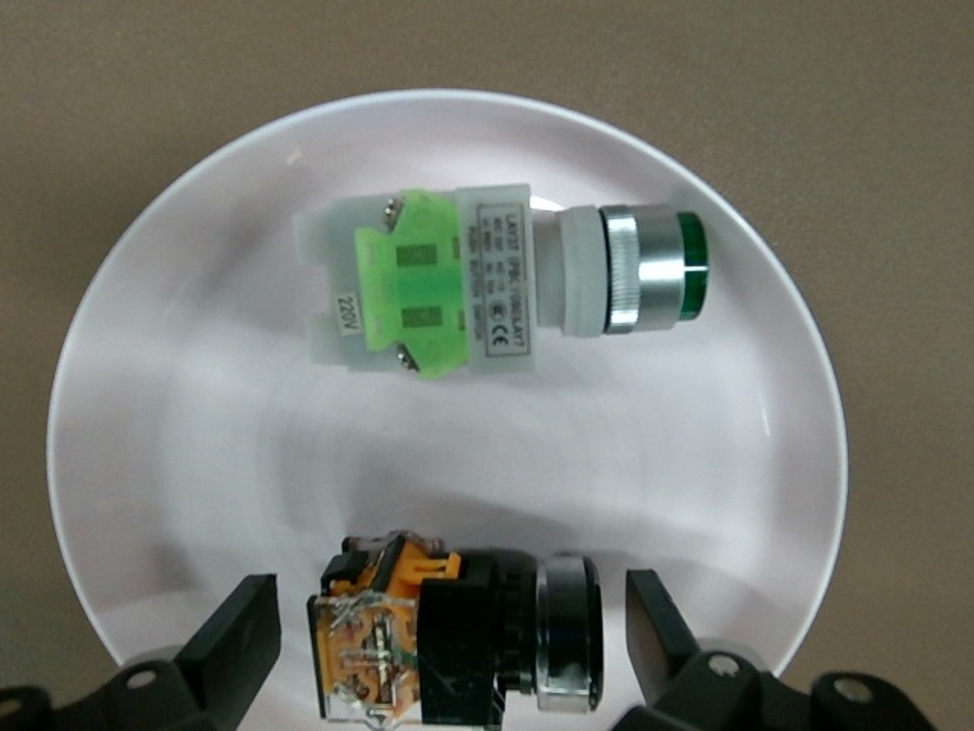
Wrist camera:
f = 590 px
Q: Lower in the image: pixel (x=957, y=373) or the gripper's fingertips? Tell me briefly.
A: In the image, the gripper's fingertips appear lower than pixel (x=957, y=373).
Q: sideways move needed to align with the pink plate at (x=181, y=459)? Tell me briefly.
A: Looks like 7.0cm to the left.
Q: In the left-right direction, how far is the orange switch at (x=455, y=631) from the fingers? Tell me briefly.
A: It's 0.3cm to the right.
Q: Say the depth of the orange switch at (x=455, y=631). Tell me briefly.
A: 13.2cm, roughly.
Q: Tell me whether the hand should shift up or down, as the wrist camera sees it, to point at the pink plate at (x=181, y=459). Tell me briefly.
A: Looks like up.
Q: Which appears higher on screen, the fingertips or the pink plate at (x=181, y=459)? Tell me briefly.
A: The pink plate at (x=181, y=459) is higher in the photo.
